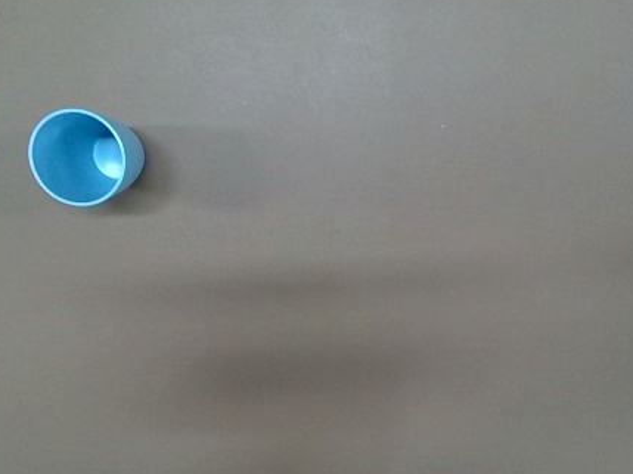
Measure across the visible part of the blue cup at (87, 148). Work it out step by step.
True span ≈ 8.6 cm
Edge pixels: (67, 202), (100, 115)
Span in pixels = √((100 − 67)² + (202 − 115)²) = 93 px
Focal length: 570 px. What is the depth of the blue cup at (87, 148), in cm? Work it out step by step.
Distance = focal length × true span ÷ span in pixels = 570 × 8.6 ÷ 93 = 52.7 cm
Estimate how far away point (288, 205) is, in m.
0.585
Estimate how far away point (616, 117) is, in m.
0.565
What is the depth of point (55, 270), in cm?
60.0
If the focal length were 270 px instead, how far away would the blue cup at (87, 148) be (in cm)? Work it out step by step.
Distance = focal length × true span ÷ span in pixels = 270 × 8.6 ÷ 93 = 25.0 cm
